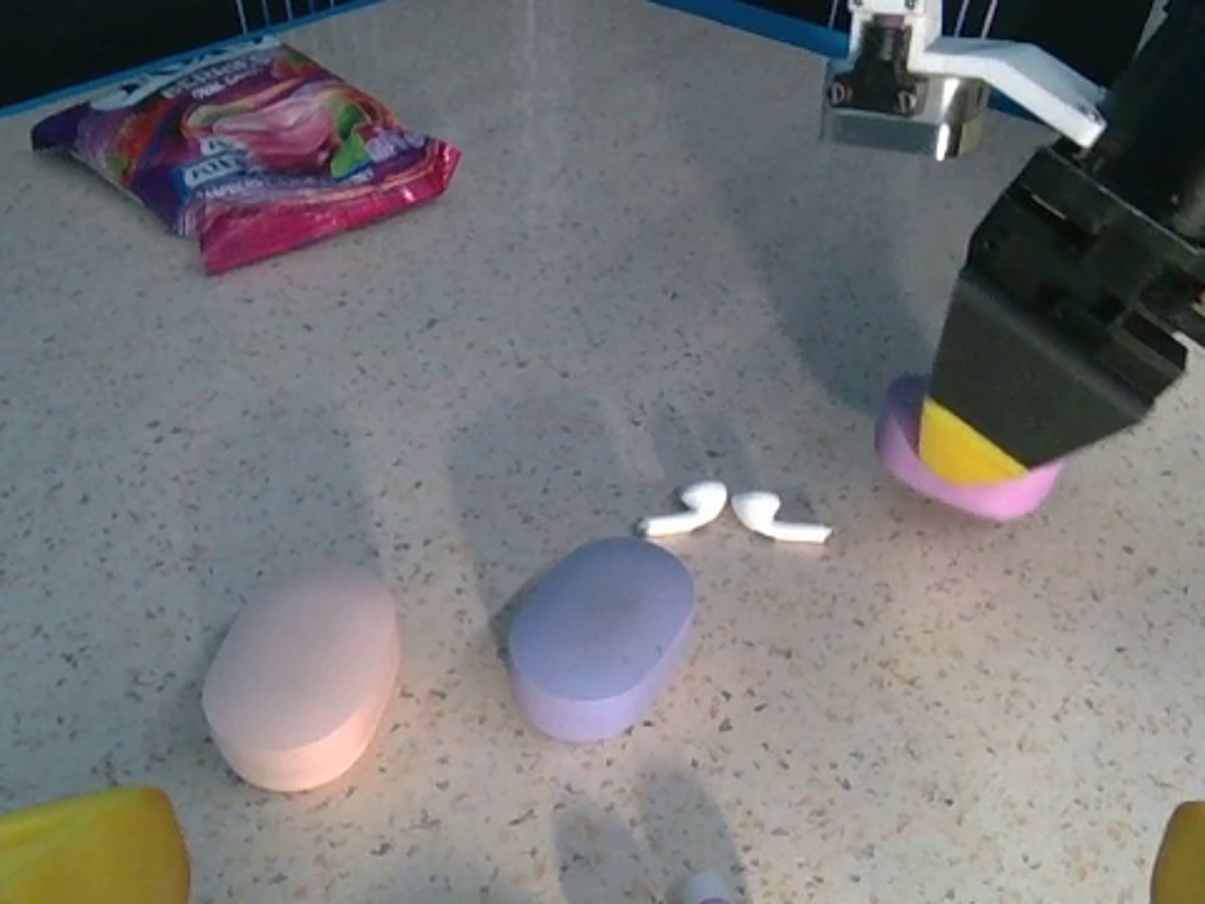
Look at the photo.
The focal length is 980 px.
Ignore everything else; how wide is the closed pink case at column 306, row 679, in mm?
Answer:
44 millimetres
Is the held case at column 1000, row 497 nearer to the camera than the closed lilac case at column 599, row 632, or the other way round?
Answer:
the closed lilac case
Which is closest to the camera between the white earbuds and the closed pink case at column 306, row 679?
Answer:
the closed pink case
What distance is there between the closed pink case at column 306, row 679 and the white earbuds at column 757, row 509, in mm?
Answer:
146 millimetres
